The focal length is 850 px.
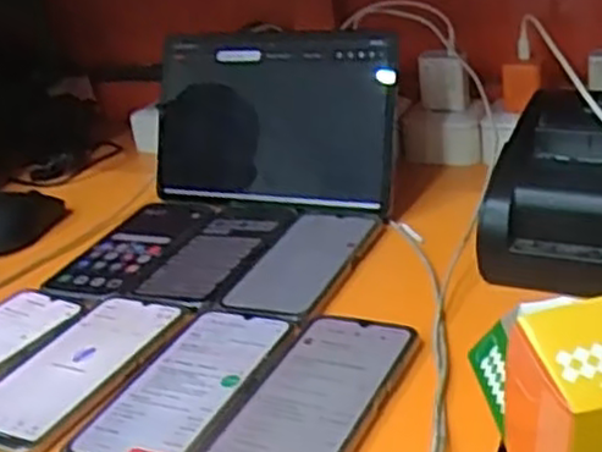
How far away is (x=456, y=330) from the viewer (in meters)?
0.588

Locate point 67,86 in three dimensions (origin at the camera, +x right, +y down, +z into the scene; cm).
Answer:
(-30.4, -18.2, 112.8)

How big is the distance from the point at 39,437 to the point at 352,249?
291 mm

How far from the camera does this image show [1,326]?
2.182ft

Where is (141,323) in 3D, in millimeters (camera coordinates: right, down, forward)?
(-118, 72, 638)

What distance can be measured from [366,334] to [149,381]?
148mm

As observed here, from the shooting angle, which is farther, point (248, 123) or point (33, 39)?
point (33, 39)

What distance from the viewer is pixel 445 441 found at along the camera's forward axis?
0.485m

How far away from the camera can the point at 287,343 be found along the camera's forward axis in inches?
23.02

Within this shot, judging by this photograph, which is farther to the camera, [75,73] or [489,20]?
[75,73]

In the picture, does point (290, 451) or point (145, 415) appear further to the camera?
point (145, 415)

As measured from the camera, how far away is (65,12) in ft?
3.644

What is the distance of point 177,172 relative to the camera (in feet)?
2.871

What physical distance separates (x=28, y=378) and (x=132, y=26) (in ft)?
2.262

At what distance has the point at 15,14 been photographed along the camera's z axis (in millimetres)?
1042

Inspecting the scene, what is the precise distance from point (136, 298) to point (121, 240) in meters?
0.123

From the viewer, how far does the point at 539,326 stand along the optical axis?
1.204 ft

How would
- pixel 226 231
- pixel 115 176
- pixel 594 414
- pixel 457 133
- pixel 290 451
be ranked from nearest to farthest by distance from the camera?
pixel 594 414, pixel 290 451, pixel 226 231, pixel 457 133, pixel 115 176

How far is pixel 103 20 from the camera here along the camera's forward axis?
1.146 m

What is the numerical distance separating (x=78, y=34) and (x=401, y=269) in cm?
65.8

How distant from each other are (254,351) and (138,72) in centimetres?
71.1

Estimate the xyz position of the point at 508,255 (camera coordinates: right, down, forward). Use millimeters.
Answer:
(154, 22, 628)

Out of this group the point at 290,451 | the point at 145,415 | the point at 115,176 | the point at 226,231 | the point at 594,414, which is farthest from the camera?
the point at 115,176
